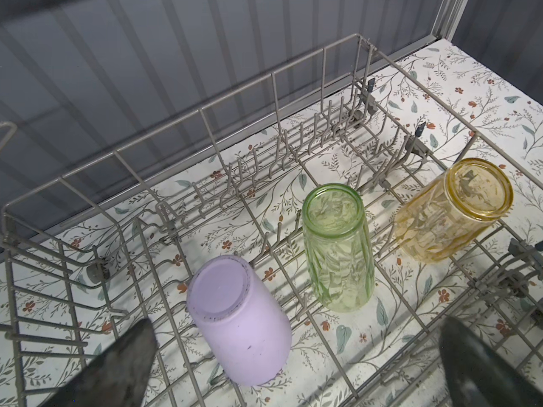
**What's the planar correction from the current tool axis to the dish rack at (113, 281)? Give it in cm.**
Left by 26.9 cm, down by 23.9 cm

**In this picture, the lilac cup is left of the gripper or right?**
Left

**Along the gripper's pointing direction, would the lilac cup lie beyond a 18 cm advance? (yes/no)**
No

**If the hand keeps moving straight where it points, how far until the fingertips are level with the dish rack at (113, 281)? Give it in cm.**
24.4 cm

